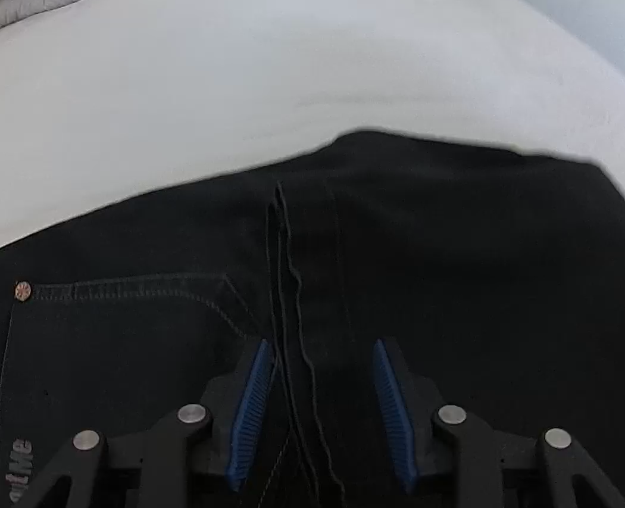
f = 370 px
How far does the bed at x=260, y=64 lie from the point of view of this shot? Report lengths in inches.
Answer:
Around 11 inches.
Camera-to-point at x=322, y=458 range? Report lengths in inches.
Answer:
Around 5 inches.
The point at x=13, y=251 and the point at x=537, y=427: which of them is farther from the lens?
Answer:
The point at x=13, y=251.
